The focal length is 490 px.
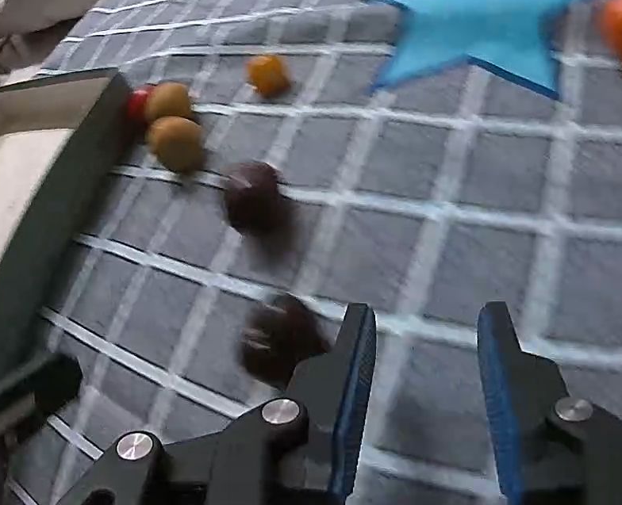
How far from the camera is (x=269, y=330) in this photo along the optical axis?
0.143 metres

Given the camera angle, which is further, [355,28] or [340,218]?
[355,28]

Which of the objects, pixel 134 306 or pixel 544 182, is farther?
pixel 134 306

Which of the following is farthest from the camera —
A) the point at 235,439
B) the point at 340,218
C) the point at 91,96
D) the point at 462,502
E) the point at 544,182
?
the point at 91,96

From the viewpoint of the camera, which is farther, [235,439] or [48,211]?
[48,211]

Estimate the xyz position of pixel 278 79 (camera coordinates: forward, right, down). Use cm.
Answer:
(23.0, -1.8, -8.3)

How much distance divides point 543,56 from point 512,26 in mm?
24

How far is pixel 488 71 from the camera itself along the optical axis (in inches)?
7.45

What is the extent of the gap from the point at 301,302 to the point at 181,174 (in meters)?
0.108

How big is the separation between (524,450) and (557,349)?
75mm

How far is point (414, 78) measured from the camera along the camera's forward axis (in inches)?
8.01

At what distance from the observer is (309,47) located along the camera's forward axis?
0.241m

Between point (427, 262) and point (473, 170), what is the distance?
0.040 meters

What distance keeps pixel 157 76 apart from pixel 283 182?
142 mm

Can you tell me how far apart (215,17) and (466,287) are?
258 millimetres

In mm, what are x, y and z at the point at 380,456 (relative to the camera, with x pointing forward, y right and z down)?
(136, 18, 61)

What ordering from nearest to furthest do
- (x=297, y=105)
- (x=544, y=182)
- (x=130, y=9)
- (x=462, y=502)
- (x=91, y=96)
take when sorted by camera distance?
(x=462, y=502) → (x=544, y=182) → (x=297, y=105) → (x=91, y=96) → (x=130, y=9)

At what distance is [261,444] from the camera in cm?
7.4

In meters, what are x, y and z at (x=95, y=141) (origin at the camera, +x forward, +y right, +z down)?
(0.248, -0.122, -0.056)

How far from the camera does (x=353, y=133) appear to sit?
200 millimetres

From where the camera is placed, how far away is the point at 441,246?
16.0 cm

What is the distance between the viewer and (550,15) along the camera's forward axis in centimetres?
18.4

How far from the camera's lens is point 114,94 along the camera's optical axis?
0.827 ft
